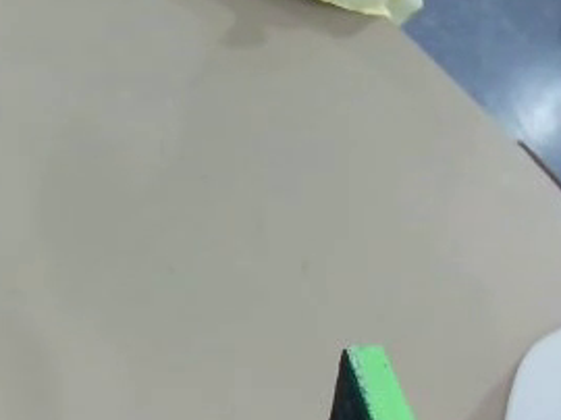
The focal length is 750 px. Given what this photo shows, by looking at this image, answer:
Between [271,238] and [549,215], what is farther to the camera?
[549,215]

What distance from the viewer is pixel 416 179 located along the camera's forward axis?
21.58 inches

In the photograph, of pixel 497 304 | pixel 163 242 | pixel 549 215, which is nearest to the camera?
pixel 163 242

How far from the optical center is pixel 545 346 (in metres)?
0.486

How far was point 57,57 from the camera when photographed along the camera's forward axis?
51.6cm

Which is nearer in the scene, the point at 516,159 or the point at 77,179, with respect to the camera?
the point at 77,179

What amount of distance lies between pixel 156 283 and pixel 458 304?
20.8 centimetres

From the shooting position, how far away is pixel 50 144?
19.26 inches

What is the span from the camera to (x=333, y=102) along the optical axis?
0.556 metres

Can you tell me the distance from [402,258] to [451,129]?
4.65 inches

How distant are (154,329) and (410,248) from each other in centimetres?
18.6

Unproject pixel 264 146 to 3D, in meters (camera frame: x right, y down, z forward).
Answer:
(-0.010, -0.044, 0.527)

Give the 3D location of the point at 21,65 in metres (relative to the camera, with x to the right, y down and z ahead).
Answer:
(-0.182, -0.103, 0.507)

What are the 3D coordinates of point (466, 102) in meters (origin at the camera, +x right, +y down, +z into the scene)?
(0.150, -0.082, 0.588)

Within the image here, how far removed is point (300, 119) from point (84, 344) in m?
0.221

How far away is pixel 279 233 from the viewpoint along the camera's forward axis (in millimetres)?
505

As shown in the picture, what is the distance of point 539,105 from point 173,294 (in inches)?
60.87

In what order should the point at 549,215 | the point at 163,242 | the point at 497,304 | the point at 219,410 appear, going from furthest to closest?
the point at 549,215 → the point at 497,304 → the point at 163,242 → the point at 219,410

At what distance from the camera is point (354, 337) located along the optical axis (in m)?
0.489

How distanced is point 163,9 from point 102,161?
0.448 feet

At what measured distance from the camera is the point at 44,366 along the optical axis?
0.433 metres

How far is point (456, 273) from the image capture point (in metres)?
0.526
